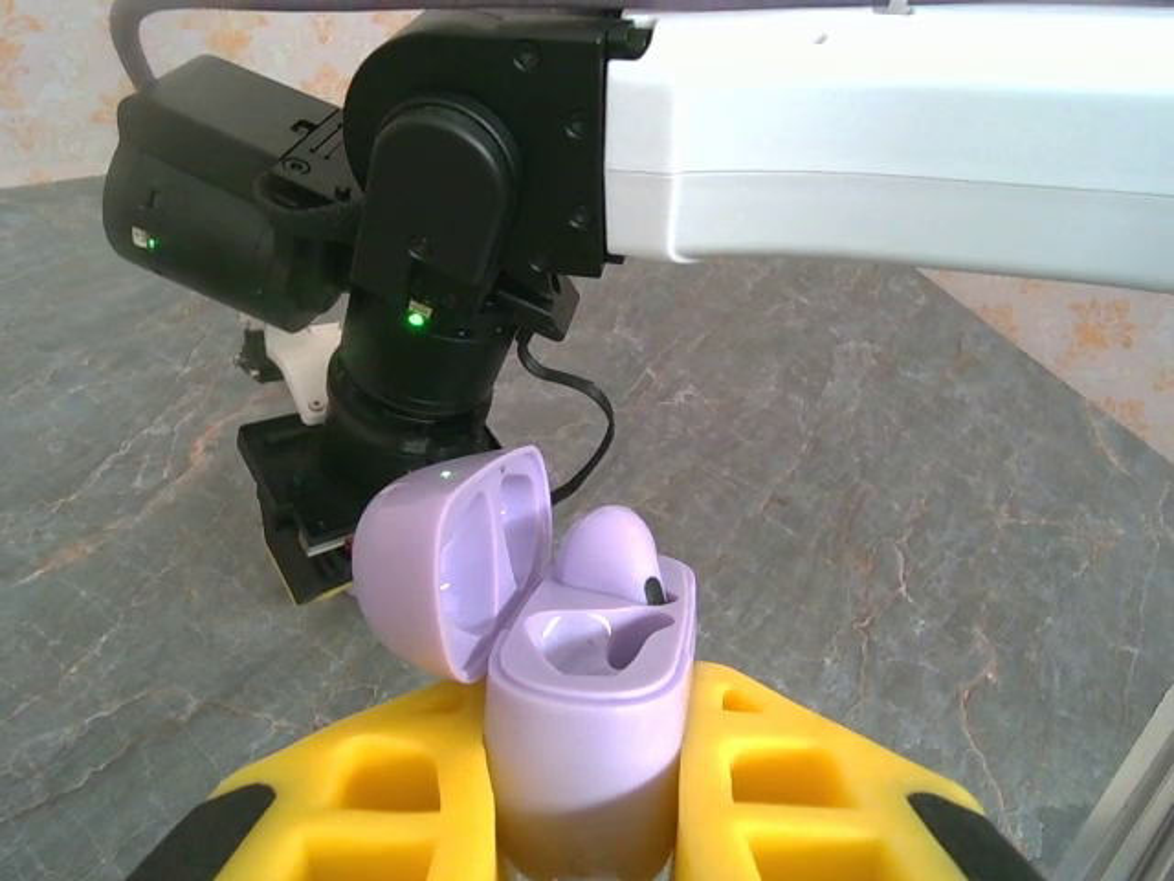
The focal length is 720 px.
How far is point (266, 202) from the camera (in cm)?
19.8
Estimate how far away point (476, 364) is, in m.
0.235
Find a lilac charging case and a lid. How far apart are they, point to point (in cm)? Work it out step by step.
Lilac charging case: pixel (463, 588), depth ≈ 7.7 cm
Lid: pixel (454, 542), depth ≈ 7.6 cm
Difference across the image ≈ 0.5 cm
Depth difference = 7.7 - 7.6 = 0.1 cm
Total distance = sqrt(difference across the image^2 + depth difference^2) = sqrt(0.5^2 + 0.1^2) = 0.5 cm
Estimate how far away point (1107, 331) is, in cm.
64.9
